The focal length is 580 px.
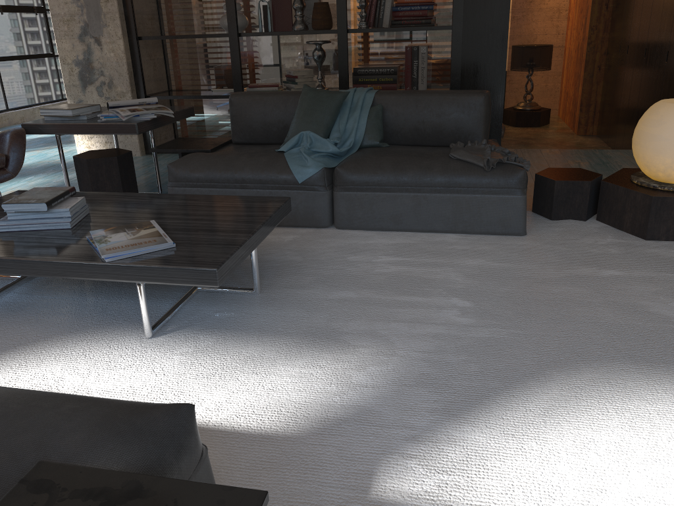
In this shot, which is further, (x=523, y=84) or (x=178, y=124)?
(x=523, y=84)

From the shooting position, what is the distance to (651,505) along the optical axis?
135 centimetres

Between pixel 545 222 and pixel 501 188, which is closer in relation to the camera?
pixel 501 188

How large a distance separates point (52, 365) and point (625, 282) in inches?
89.3

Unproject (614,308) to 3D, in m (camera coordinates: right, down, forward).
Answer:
(1.08, 0.21, 2.27)

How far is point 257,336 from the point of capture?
7.09ft

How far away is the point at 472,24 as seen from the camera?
4556 millimetres

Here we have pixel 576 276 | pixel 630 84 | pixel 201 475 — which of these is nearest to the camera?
pixel 201 475

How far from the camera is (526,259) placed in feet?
9.08

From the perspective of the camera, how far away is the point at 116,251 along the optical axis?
209 centimetres

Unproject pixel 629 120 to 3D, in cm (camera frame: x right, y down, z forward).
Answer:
(325, -147, 649)

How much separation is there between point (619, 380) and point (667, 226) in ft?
4.68

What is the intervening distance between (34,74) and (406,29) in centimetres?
598

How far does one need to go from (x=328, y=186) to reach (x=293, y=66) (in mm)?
2741

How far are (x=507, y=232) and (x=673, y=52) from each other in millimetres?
3430

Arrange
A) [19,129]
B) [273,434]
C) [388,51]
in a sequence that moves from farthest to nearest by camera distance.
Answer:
[388,51] → [19,129] → [273,434]

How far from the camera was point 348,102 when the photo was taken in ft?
11.7

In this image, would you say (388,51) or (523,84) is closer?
(388,51)

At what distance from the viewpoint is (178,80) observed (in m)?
5.85

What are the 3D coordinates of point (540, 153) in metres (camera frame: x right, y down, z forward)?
(1.73, -0.85, 4.98)

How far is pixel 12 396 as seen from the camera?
121 centimetres

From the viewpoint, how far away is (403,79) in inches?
213

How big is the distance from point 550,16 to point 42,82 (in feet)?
25.7
